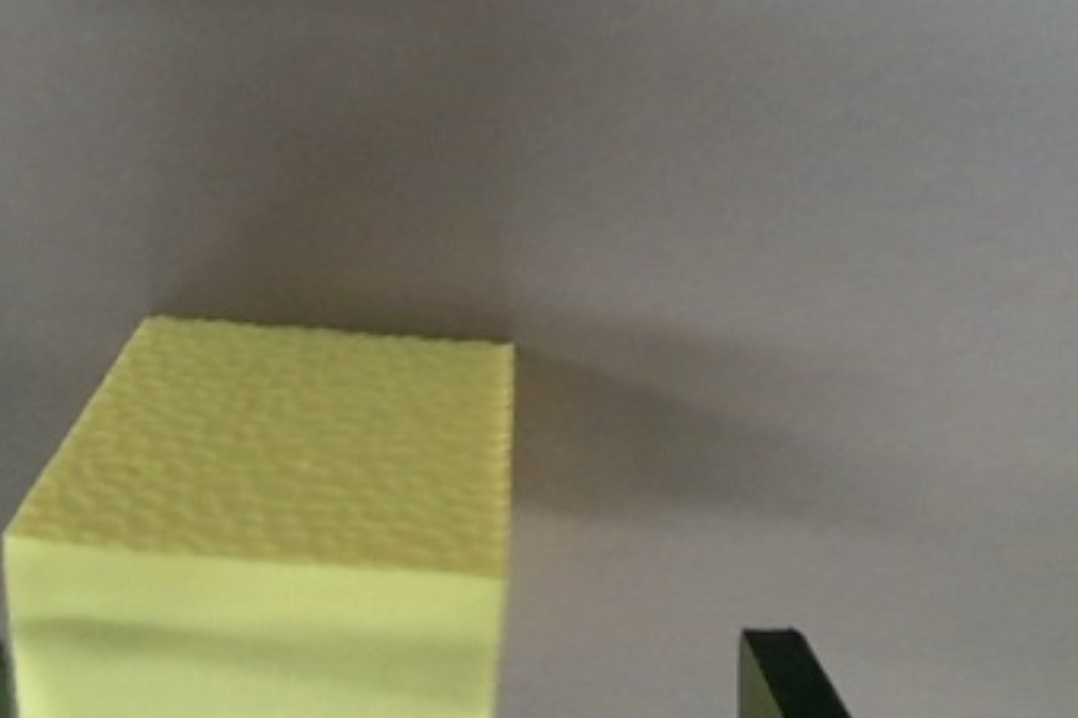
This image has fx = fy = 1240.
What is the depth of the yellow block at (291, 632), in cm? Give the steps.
Physical span ≈ 5.8 cm
Edges: (11, 610), (494, 649)
Apparent span = √((494 - 11)² + (649 - 610)²) = 485 px
Depth = focal length · physical span / apparent span = 1240 · 5.8 / 485 = 14.8 cm
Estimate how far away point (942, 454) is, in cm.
20.0
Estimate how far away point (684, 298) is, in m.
0.19
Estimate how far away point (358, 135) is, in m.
0.19
